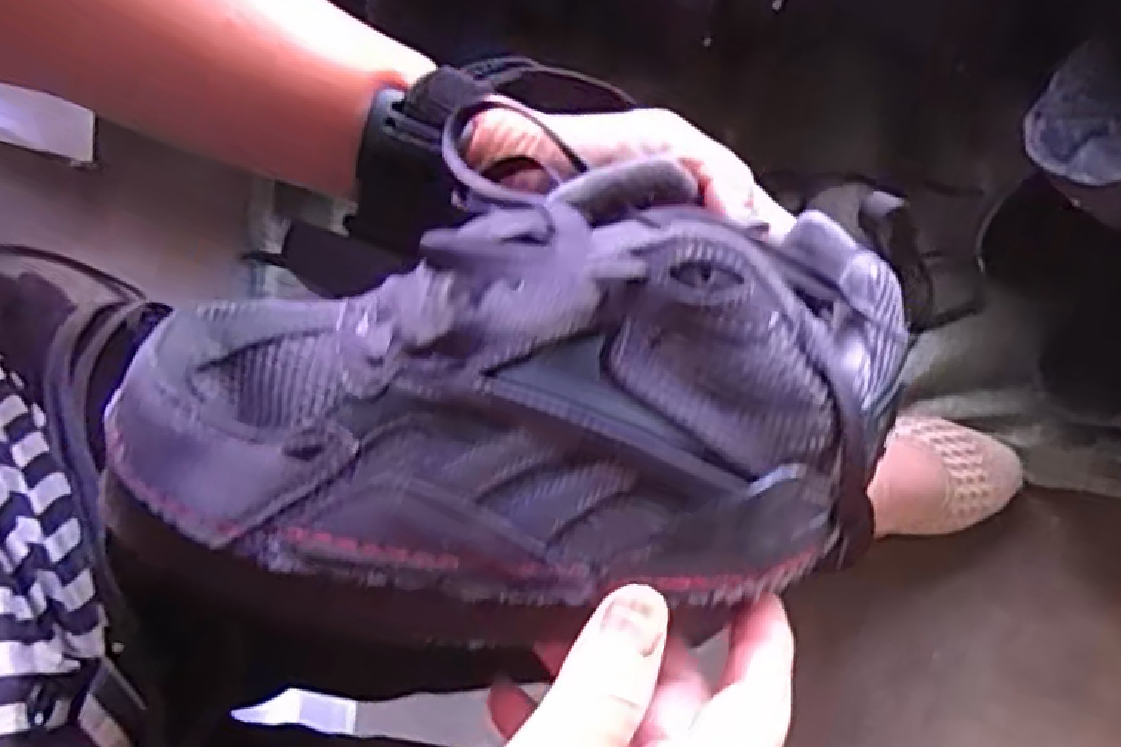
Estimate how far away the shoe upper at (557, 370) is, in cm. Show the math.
Edges: (143, 345), (882, 446)
Real span ≈ 20.3 cm
Span in the image = √((882 − 143)² + (446 − 345)²) = 746 px
Focal length ≈ 930 px
Depth = focal length × real span / span in the image = 930 × 20.3 / 746 = 25.3 cm
